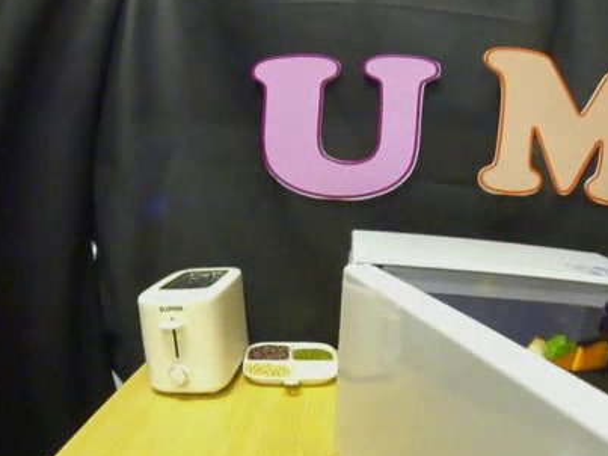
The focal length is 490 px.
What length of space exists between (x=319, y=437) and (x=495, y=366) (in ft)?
1.18

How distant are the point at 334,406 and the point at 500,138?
0.56 meters

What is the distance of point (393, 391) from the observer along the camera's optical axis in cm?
33.5

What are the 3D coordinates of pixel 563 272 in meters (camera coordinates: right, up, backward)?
(0.277, -0.041, -0.463)

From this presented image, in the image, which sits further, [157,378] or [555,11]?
[555,11]

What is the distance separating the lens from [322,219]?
2.710ft

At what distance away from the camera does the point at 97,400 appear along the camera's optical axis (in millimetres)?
795

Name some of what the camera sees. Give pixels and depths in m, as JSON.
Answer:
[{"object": "small dish", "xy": [290, 361], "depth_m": 0.709}, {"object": "white toaster", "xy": [190, 326], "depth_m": 0.603}, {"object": "white microwave oven", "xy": [510, 274], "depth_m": 0.443}]

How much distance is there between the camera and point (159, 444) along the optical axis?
484mm

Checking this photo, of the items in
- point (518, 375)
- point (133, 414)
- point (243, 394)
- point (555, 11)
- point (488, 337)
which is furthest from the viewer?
point (555, 11)

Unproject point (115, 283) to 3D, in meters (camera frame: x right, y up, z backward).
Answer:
(-0.346, -0.097, -0.832)

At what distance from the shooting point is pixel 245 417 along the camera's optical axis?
559 mm

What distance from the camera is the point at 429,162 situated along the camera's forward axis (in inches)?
30.86

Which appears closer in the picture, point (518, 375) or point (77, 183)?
point (518, 375)

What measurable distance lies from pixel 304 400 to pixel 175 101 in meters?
0.62

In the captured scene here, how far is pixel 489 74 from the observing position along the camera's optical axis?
2.442 ft

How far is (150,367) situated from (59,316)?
232mm

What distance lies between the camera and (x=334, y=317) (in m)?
0.84
